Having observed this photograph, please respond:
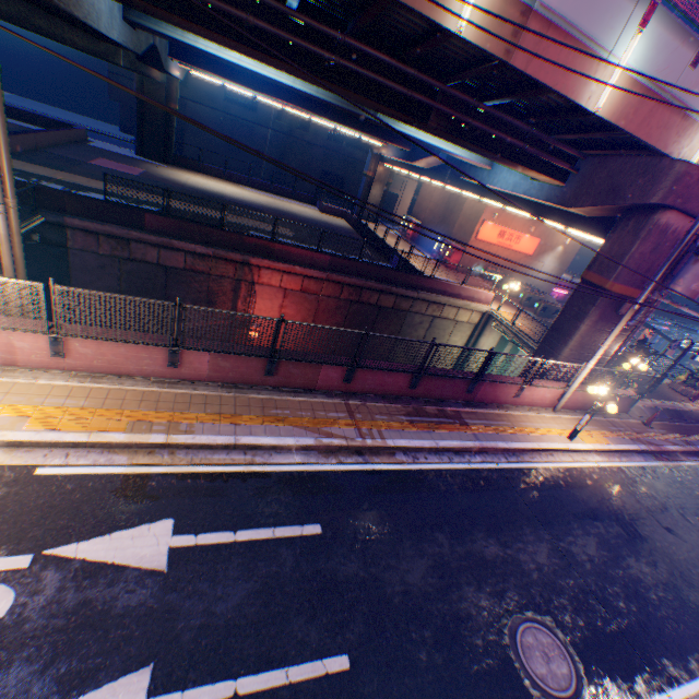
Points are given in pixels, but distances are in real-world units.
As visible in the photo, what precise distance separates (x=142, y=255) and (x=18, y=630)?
15.8 meters

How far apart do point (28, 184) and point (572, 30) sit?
19.0 meters

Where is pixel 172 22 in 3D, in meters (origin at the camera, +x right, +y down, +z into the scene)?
(-5.25, -9.67, 10.34)

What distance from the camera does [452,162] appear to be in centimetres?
2288

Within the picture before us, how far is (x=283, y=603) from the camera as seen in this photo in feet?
18.6

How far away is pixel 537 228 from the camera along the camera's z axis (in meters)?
31.6

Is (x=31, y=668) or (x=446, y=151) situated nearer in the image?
(x=31, y=668)

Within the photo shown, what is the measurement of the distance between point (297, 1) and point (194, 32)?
355cm

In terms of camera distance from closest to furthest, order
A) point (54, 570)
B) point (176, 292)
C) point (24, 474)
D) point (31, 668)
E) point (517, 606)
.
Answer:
1. point (31, 668)
2. point (54, 570)
3. point (24, 474)
4. point (517, 606)
5. point (176, 292)

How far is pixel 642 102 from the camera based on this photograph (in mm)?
10523

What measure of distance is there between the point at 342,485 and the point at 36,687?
5331 millimetres

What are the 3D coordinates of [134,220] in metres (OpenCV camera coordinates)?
(-9.87, -5.95, 16.08)

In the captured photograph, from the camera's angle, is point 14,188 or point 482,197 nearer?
point 14,188

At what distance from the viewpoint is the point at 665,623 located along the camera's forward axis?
7.55m

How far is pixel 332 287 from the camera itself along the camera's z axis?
2034cm

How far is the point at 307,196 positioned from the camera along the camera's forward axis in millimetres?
38031

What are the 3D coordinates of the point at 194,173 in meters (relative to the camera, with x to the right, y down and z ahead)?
(-14.84, -16.94, 33.56)

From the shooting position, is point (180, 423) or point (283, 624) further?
point (180, 423)

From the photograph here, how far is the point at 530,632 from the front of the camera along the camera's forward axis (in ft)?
21.2

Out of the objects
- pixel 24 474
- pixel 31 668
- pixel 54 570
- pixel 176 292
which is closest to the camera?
pixel 31 668

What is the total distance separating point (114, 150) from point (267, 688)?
39681mm

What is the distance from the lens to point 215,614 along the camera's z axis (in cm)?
527

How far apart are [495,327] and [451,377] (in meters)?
14.9
